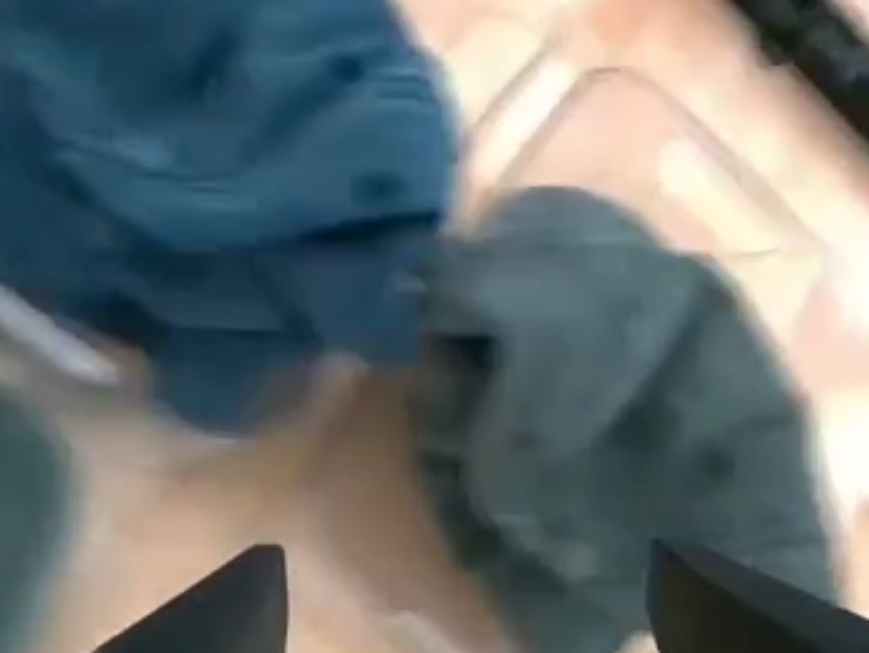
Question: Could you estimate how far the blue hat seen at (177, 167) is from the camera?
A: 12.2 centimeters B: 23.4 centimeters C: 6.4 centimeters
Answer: B

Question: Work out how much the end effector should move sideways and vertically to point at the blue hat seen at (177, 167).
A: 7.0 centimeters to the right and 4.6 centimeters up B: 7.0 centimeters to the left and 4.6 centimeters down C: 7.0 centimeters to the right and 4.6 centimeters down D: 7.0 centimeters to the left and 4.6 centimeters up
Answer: D

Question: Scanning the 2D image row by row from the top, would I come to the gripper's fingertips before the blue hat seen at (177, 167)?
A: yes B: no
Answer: B

